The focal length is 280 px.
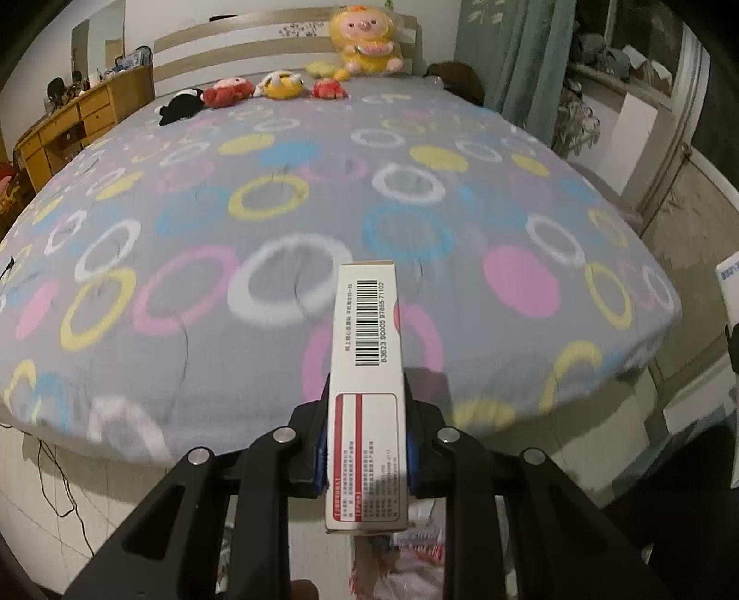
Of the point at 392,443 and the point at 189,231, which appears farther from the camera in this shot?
the point at 189,231

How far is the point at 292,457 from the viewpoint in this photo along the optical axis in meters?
0.072

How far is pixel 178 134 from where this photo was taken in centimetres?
51.2

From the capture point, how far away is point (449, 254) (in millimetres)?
270

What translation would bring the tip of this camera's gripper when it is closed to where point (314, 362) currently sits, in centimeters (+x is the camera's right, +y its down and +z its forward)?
(-3.5, 0.0, 5.7)

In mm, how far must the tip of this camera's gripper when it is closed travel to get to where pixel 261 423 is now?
85

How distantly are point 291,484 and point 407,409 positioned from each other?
4.4cm

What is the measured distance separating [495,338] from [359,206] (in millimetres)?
206

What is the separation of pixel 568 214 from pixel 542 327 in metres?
0.307

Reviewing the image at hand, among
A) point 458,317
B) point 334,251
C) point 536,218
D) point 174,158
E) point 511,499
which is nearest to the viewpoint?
point 511,499

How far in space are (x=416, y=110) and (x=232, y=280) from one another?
790 millimetres

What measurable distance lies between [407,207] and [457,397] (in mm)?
224

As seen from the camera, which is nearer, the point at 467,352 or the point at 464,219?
the point at 467,352

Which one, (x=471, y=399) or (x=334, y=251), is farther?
(x=334, y=251)

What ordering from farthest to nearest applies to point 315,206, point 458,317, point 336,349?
1. point 315,206
2. point 458,317
3. point 336,349

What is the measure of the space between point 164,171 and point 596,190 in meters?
0.968

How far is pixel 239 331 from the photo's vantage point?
0.635ft

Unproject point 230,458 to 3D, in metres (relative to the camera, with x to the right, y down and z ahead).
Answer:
(-0.042, 0.045, 0.072)

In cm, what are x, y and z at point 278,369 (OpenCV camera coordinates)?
(-5.9, 4.0, 18.2)

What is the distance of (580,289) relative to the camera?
263 millimetres

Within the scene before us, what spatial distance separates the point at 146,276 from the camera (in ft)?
0.717

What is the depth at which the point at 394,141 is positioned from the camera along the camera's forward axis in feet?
1.534

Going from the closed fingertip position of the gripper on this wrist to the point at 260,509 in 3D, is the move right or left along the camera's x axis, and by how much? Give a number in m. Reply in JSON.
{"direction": "left", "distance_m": 0.024}

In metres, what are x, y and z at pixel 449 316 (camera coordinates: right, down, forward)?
(0.066, 0.005, 0.220)

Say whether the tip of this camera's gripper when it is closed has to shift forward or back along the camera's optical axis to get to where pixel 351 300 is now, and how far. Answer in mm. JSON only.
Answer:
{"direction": "back", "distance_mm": 24}

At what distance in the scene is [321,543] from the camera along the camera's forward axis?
0.423 meters

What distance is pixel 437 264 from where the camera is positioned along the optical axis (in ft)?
0.848
